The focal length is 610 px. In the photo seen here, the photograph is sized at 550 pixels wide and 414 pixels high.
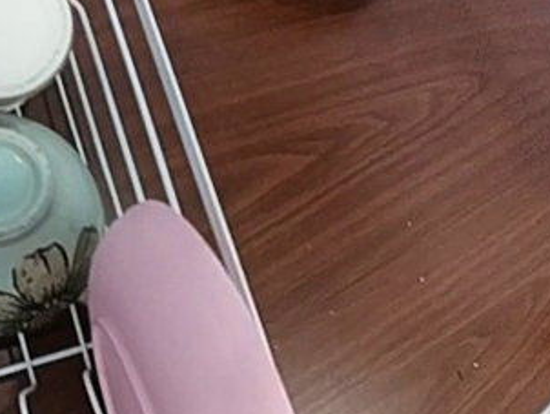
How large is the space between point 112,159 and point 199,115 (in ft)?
0.228

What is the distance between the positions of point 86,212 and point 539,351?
398mm

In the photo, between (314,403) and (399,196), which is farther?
(399,196)

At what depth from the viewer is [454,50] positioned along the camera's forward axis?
0.551 m

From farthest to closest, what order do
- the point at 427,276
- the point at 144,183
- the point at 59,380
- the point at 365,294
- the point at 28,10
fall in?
1. the point at 427,276
2. the point at 365,294
3. the point at 144,183
4. the point at 59,380
5. the point at 28,10

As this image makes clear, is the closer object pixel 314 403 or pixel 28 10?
pixel 28 10

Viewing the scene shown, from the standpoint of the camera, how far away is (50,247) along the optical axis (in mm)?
260

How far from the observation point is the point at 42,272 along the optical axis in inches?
10.26

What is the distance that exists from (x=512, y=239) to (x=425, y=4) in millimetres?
229

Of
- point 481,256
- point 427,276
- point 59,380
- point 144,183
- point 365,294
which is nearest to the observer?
point 59,380

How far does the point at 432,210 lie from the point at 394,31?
0.531ft

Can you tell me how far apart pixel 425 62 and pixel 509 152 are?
0.367 ft

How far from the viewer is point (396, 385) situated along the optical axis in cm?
41.0

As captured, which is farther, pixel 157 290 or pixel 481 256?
pixel 481 256

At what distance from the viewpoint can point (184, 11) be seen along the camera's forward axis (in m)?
0.427

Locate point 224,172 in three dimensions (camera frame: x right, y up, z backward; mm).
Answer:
(-33, 23, -400)

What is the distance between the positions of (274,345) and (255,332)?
212 mm

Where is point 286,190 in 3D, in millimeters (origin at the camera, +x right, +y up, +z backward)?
(8, 11, -417)

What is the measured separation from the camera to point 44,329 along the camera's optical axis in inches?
12.30

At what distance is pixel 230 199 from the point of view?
395 millimetres

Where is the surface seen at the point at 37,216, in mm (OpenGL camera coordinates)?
(-101, -3, -249)

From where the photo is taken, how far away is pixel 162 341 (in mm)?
181

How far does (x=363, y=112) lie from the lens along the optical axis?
472 millimetres
